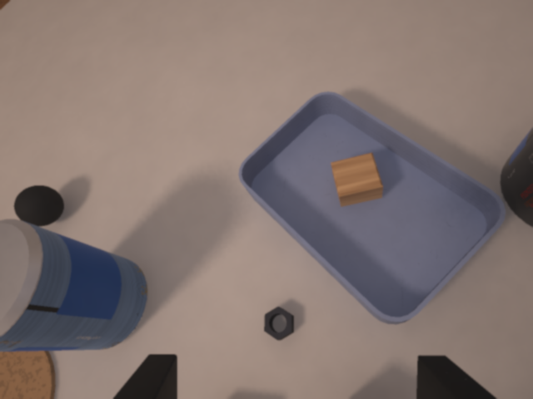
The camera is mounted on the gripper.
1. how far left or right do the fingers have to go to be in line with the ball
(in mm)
left: 214 millimetres
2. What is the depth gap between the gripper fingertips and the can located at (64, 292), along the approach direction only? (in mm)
101 millimetres
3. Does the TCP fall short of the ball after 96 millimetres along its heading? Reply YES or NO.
YES
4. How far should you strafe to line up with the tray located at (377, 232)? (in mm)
right: 74 millimetres
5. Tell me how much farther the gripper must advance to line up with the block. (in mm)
147 millimetres
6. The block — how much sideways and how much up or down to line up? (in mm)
right: 58 millimetres, then up: 58 millimetres
